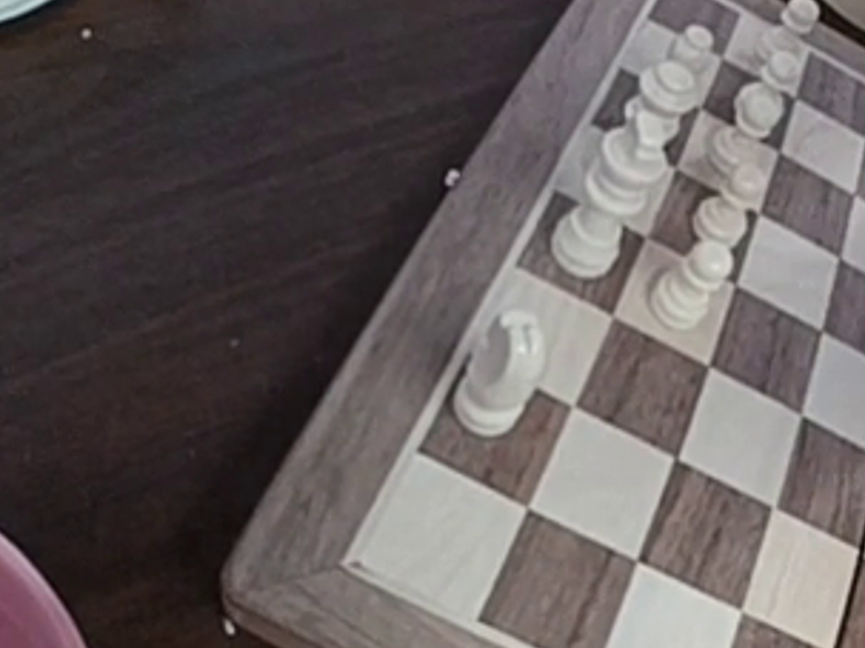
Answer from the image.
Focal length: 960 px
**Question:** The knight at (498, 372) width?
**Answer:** About 1.7cm.

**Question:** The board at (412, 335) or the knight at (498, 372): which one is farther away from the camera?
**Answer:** The board.

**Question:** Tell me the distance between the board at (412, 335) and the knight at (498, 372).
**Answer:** About 4.0cm.

